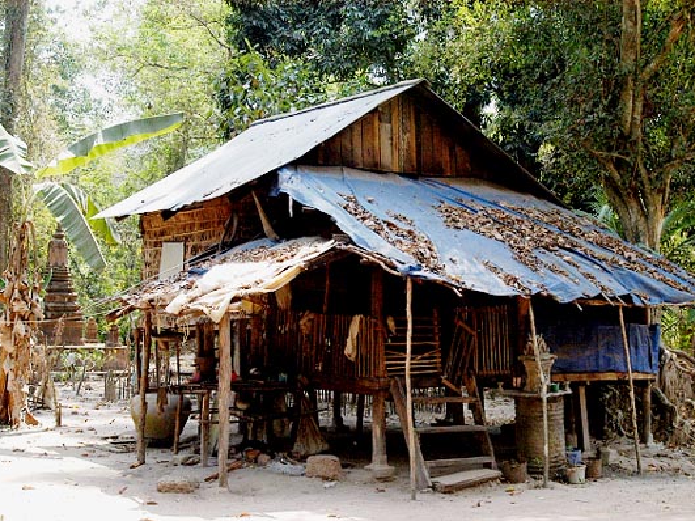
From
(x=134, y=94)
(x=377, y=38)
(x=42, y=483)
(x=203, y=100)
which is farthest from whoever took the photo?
(x=134, y=94)

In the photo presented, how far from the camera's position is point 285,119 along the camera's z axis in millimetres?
16555

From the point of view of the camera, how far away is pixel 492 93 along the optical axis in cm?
2077

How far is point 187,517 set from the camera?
28.4 ft

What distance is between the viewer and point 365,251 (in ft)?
33.2

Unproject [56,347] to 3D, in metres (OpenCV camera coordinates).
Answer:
(-6.06, 1.82, 17.94)

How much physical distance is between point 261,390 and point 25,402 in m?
5.00

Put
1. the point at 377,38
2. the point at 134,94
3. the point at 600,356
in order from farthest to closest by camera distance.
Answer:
1. the point at 134,94
2. the point at 377,38
3. the point at 600,356

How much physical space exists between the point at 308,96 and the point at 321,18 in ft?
10.0

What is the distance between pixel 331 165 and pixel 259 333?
9.28 feet

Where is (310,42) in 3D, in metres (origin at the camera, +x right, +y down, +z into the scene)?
(-1.04, -6.21, 24.35)

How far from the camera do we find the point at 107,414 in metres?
17.6

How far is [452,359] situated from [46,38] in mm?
24200

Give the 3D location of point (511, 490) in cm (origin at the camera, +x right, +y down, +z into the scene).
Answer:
(200, 281, 1043)

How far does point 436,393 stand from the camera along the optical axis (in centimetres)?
1607

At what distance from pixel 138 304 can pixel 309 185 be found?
9.22 feet

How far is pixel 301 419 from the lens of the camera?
12475 millimetres

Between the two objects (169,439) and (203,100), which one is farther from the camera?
(203,100)

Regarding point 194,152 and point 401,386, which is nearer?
point 401,386

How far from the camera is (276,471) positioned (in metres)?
11.3

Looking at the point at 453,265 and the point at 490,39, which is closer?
the point at 453,265

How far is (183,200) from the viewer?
13.0 m

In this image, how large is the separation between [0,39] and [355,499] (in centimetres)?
2643
